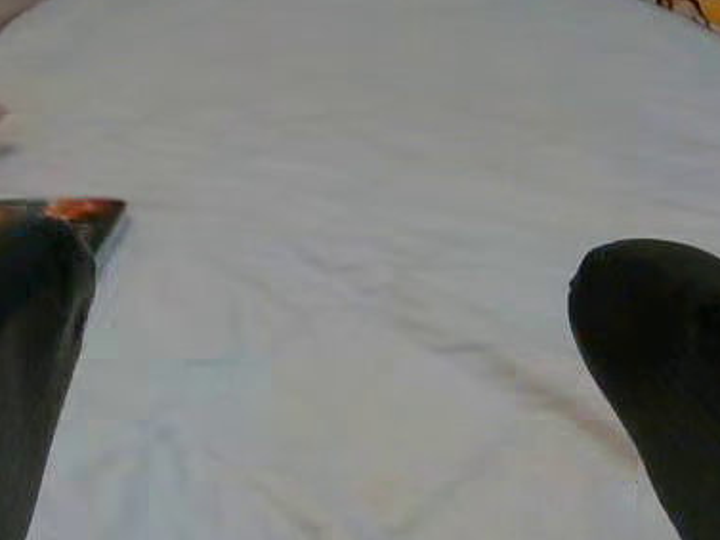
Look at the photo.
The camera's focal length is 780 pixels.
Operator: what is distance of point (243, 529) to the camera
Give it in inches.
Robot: 11.1 inches.
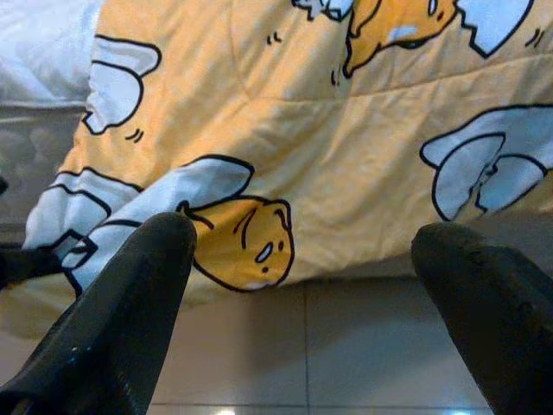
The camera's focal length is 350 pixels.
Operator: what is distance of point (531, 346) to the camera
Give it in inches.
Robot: 2.4 inches.
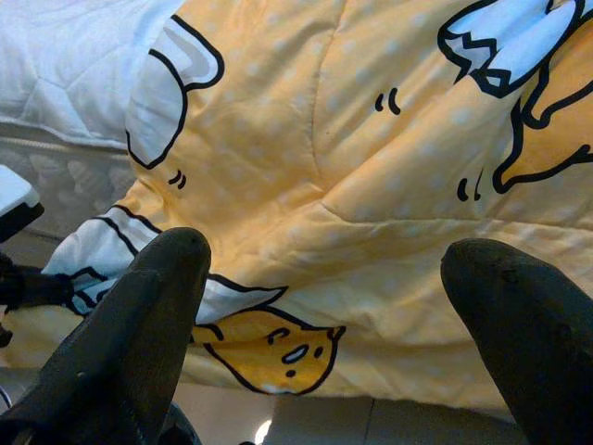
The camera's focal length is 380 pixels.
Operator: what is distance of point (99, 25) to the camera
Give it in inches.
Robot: 16.9 inches.
